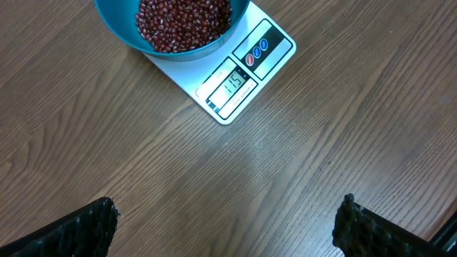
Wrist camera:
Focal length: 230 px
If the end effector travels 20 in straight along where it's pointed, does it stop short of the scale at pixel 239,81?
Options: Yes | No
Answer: No
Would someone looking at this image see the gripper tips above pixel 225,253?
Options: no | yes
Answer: yes
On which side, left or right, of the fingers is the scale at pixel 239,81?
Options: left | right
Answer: right
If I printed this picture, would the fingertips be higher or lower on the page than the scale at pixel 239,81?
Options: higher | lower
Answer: lower
